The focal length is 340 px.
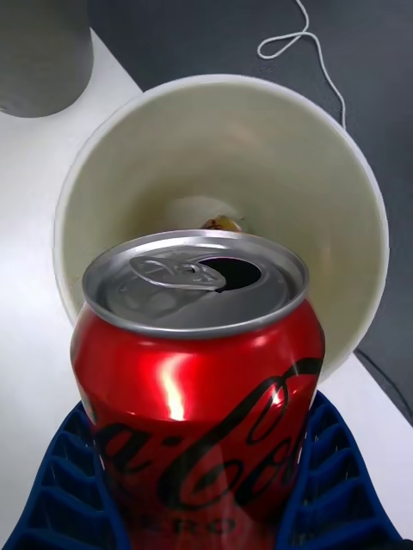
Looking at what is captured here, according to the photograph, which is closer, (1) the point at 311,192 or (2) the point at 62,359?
(1) the point at 311,192

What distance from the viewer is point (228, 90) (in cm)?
20.7

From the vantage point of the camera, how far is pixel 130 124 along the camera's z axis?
8.00 inches

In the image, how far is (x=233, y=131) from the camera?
0.843ft

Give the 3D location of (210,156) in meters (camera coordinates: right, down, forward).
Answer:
(0.007, -0.109, 0.304)

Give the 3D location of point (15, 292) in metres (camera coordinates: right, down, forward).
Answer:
(-0.228, 0.018, 0.410)

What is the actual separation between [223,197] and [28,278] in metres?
0.26

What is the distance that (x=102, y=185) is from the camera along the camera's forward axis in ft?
0.76

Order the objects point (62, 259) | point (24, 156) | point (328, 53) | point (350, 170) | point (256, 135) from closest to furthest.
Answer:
point (62, 259)
point (350, 170)
point (256, 135)
point (24, 156)
point (328, 53)

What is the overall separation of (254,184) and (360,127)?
1.492 ft

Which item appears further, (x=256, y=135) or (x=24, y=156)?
(x=24, y=156)

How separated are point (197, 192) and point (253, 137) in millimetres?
144

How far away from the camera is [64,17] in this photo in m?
0.29

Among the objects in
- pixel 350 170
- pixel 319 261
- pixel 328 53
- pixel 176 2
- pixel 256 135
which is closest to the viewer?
pixel 350 170

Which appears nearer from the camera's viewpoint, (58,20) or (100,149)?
(100,149)

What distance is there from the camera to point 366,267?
236 millimetres

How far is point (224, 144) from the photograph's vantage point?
0.28m

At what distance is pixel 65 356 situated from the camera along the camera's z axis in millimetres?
417

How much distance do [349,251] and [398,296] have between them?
433mm

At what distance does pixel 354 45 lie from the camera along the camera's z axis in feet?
2.14

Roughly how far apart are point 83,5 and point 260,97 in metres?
0.24

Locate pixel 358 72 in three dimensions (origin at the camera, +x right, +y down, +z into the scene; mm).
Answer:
(305, -403, 654)

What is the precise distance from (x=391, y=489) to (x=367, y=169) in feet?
1.63
